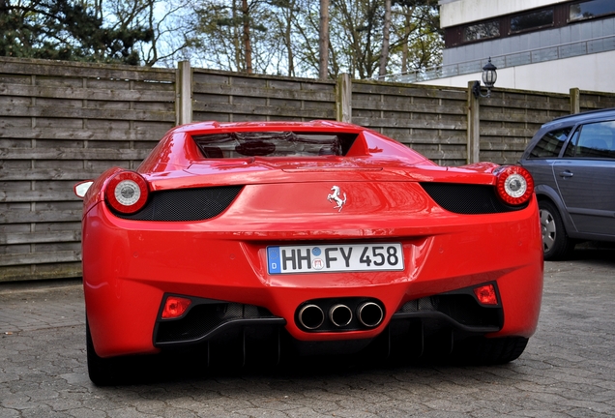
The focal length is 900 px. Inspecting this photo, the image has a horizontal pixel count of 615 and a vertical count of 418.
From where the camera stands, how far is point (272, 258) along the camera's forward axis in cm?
357

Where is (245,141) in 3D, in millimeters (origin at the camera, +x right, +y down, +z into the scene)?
(-329, -355, 4750)

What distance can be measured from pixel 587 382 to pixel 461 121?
8195 millimetres

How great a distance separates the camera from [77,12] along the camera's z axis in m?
21.9

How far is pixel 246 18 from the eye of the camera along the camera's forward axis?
32469mm

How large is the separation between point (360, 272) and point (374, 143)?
4.16 ft

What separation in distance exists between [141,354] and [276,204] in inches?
33.1

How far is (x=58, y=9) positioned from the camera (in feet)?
71.2

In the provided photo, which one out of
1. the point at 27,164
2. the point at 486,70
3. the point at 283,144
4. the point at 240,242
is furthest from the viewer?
the point at 486,70

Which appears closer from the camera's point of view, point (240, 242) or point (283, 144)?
point (240, 242)

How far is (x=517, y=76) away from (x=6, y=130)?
88.3 feet

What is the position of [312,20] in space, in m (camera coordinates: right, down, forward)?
(0.25, -8.91, 42.62)

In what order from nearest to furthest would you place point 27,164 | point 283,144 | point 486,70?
point 283,144
point 27,164
point 486,70

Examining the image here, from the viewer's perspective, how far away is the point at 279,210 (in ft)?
11.8

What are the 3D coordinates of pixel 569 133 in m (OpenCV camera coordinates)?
(2.94, -0.85, 10.11)

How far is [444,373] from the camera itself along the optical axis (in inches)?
167

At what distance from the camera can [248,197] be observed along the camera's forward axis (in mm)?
3629

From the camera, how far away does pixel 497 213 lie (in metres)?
3.92

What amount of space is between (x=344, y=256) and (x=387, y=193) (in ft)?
1.10

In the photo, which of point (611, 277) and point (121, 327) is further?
point (611, 277)

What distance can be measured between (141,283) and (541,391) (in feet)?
5.77

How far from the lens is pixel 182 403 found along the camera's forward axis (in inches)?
146

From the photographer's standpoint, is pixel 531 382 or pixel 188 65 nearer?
pixel 531 382
